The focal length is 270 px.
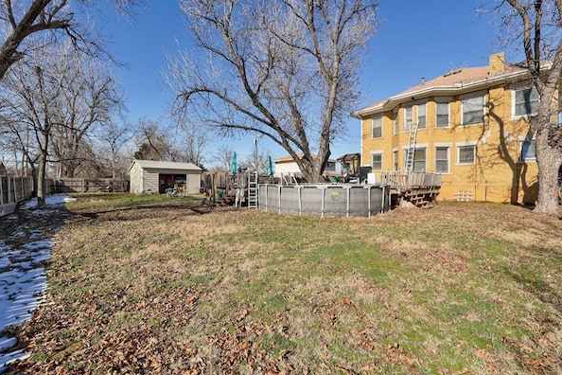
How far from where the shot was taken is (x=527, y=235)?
764cm

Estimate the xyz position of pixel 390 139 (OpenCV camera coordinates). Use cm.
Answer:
(787, -345, 1943)

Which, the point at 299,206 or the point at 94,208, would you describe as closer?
the point at 299,206

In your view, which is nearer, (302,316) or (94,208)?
(302,316)

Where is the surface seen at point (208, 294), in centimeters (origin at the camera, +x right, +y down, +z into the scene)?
(-113, 165, 410)

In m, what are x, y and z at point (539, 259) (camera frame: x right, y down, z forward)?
(5.31, 1.49, 5.61)

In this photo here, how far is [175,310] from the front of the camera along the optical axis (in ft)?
11.8

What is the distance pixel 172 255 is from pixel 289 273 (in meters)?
2.96

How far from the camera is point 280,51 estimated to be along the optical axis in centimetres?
1362

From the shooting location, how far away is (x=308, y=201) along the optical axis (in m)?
11.6

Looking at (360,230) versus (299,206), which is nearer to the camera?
(360,230)

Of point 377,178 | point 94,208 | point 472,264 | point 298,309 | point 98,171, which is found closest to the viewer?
point 298,309

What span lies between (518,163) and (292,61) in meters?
13.1

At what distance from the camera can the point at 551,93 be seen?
1059 centimetres

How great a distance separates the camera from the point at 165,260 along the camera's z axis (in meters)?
5.72

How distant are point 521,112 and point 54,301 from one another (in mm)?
19906

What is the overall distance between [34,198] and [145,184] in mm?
8533

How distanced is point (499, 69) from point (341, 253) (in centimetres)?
1703

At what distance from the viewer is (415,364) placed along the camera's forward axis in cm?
260

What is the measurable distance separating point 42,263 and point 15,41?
20.4 ft

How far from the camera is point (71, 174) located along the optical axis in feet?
104

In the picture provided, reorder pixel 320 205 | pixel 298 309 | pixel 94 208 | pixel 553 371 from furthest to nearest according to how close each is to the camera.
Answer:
pixel 94 208
pixel 320 205
pixel 298 309
pixel 553 371

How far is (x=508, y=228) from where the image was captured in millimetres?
8424
